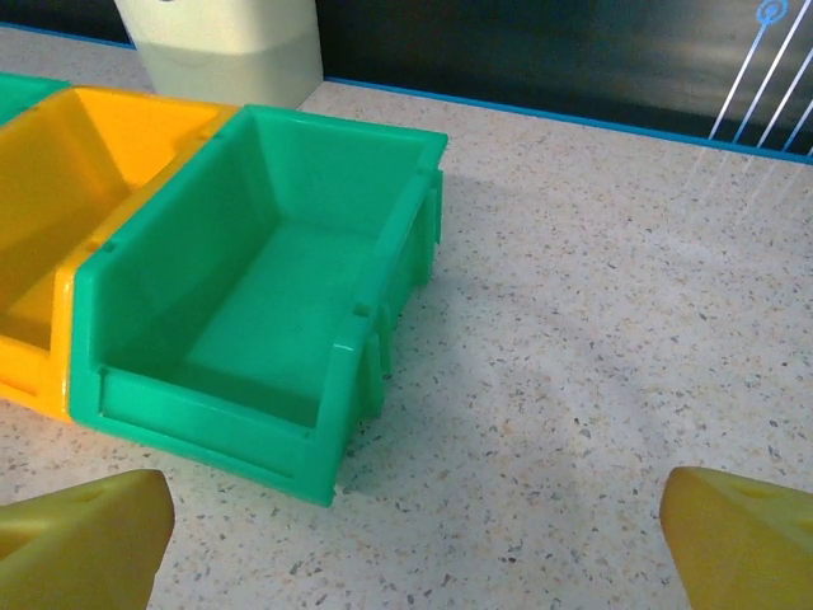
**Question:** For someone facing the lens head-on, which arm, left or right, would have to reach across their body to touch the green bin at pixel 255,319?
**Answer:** left

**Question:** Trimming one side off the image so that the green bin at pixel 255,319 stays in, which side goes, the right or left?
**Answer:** right

